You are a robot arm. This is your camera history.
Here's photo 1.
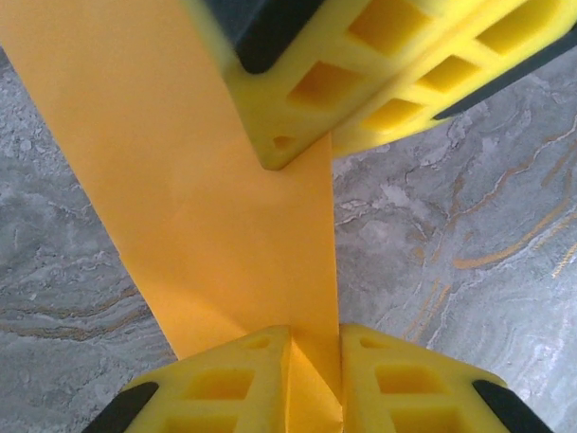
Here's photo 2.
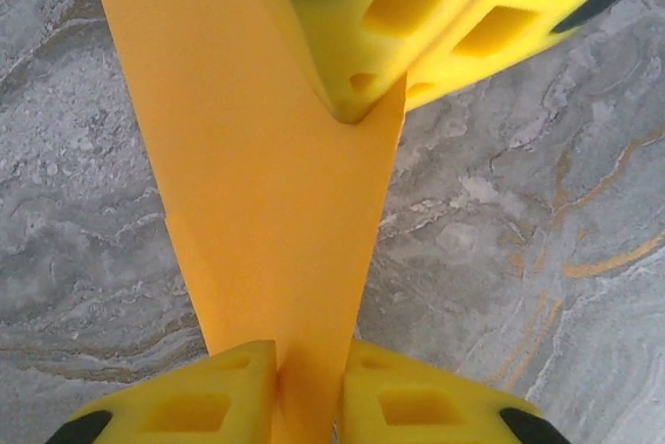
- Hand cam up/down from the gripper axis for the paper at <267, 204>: up
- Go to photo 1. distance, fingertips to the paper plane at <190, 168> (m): 0.06
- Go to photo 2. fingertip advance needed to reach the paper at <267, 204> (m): 0.03
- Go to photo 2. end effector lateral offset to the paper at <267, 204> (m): left by 0.01
